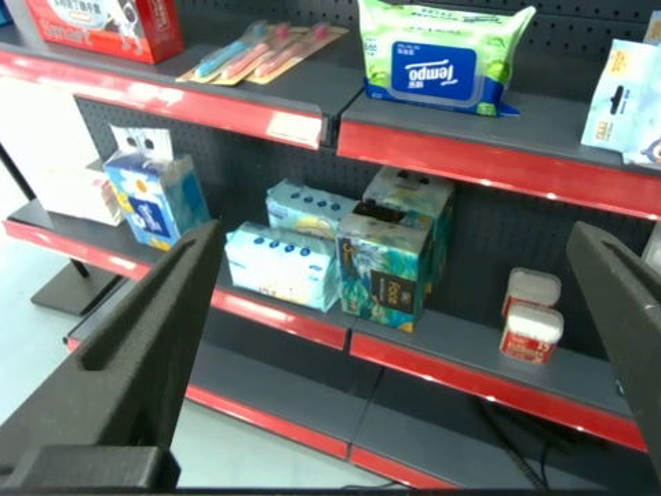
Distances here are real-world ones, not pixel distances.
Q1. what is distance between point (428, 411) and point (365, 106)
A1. approximately 75.1 cm

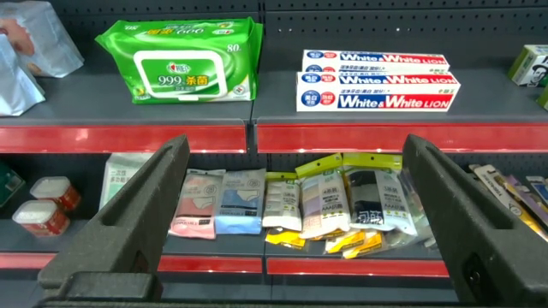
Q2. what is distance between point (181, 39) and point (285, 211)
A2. approximately 49.7 cm

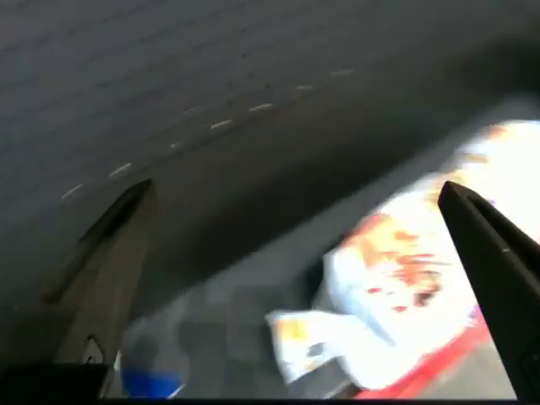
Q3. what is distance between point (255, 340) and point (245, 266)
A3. approximately 6.8 cm

